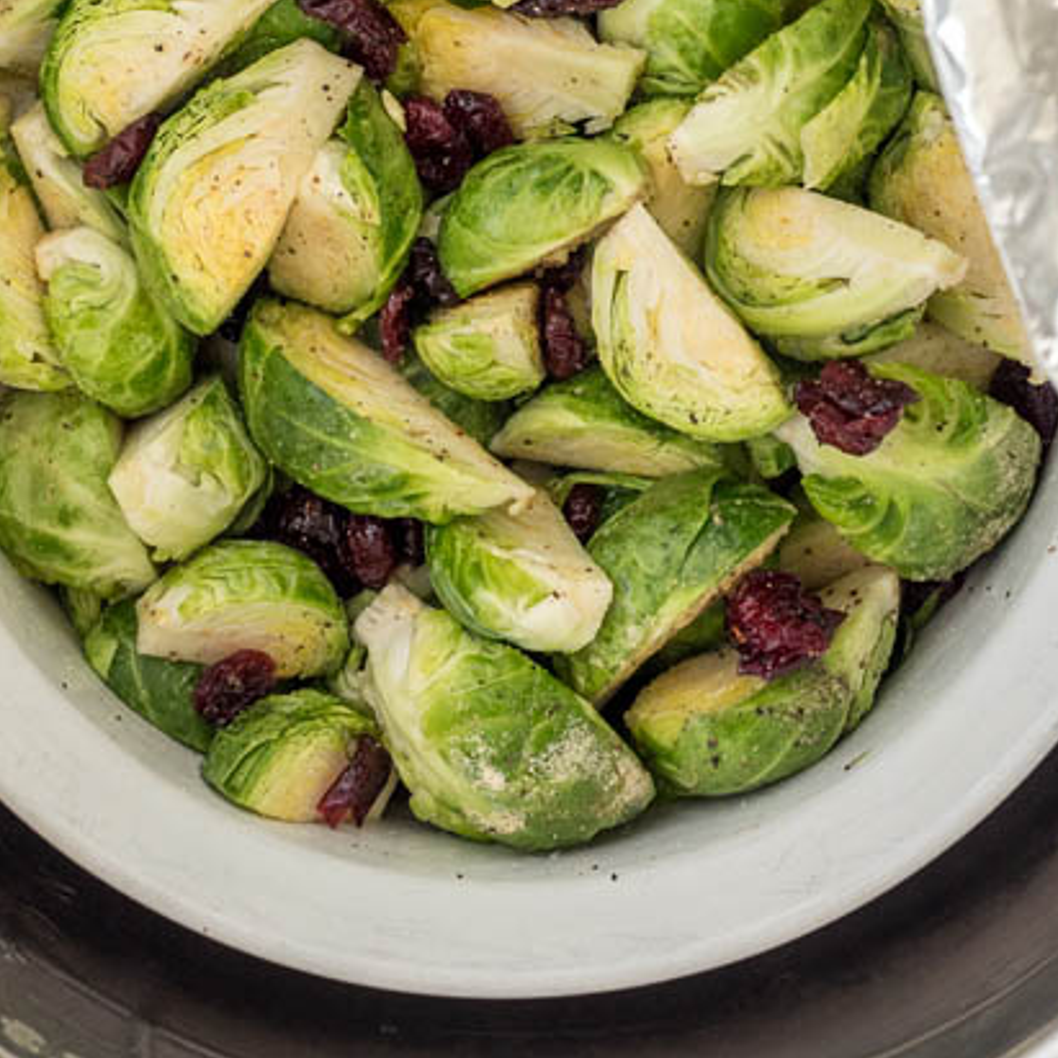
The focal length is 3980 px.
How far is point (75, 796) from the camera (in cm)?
50.1
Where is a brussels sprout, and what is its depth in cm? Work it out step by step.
Position in the image: (492, 734)
Opposite edges: (359, 626), (613, 827)
Span in pixels = √((613 - 359)² + (827 - 626)²) = 324 px
Actual span ≈ 4.2 cm
Depth = focal length · actual span / span in pixels = 3980 · 4.2 / 324 = 51.6 cm
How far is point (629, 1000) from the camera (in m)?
0.51
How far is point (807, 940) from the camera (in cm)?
51.0
